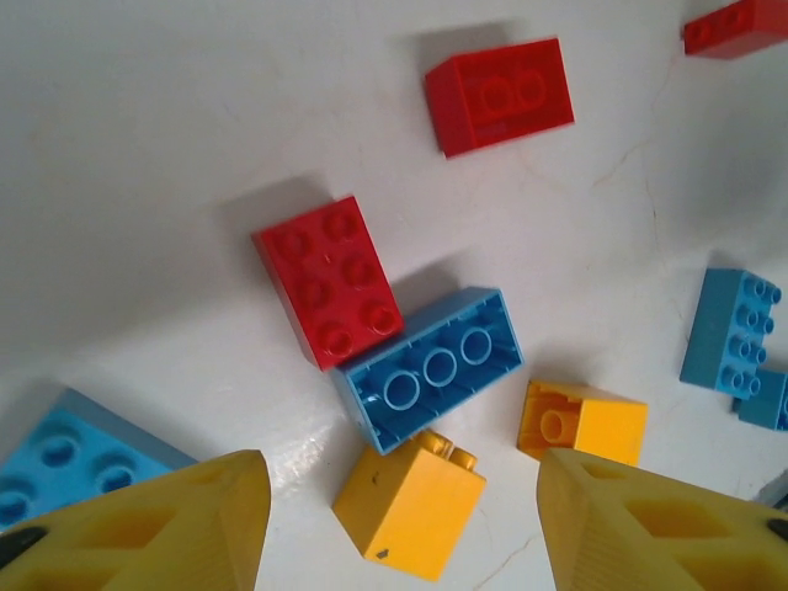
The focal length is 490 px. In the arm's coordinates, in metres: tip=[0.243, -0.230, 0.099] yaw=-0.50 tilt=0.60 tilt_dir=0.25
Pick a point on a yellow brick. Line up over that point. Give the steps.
Yellow brick: pixel (410, 505)
Spot straight below the gripper: (294, 386)
Gap right in the image ≈ 0.029 m
Gap up in the image ≈ -0.036 m
Image right, in the arm's axes = (cos(yaw), sin(yaw)) = (cos(-0.50), sin(-0.50)) = (0.878, -0.479)
Image up, in the arm's axes = (-sin(yaw), cos(yaw)) = (0.479, 0.878)
Move = gap right · image right + gap up · image up = 0.029 · (0.878, -0.479) + (-0.036) · (0.479, 0.878) = (0.008, -0.045) m
New position = tip + move = (0.243, -0.230) + (0.008, -0.045) = (0.251, -0.275) m
Length of the move = √(0.008² + (-0.045)²) = 0.046 m
Lined up before moving (within 0.02 m)? 0.046 ≥ 0.02, so no
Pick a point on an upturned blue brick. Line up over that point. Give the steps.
Upturned blue brick: pixel (431, 367)
Spot straight below the gripper: (294, 386)
Gap right in the image ≈ 0.044 m
Gap up in the image ≈ 0.006 m
Image right, in the arm's axes = (cos(yaw), sin(yaw)) = (cos(-0.50), sin(-0.50)) = (0.878, -0.479)
Image up, in the arm's axes = (-sin(yaw), cos(yaw)) = (0.479, 0.878)
Move = gap right · image right + gap up · image up = 0.044 · (0.878, -0.479) + 0.006 · (0.479, 0.878) = (0.042, -0.016) m
New position = tip + move = (0.243, -0.230) + (0.042, -0.016) = (0.285, -0.246) m
Length of the move = √(0.042² + (-0.016)²) = 0.045 m
Lined up before moving (within 0.02 m)? 0.045 ≥ 0.02, so no
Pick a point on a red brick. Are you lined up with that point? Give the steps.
Red brick: pixel (330, 281)
Spot straight below the gripper: (294, 386)
Gap right in the image ≈ 0.006 m
Gap up in the image ≈ 0.036 m
Image right, in the arm's axes = (cos(yaw), sin(yaw)) = (cos(-0.50), sin(-0.50)) = (0.878, -0.479)
Image up, in the arm's axes = (-sin(yaw), cos(yaw)) = (0.479, 0.878)
Move = gap right · image right + gap up · image up = 0.006 · (0.878, -0.479) + 0.036 · (0.479, 0.878) = (0.023, 0.029) m
New position = tip + move = (0.243, -0.230) + (0.023, 0.029) = (0.266, -0.201) m
Length of the move = √(0.023² + 0.029²) = 0.037 m
Lined up (within 0.02 m)? 0.037 ≥ 0.02, so no
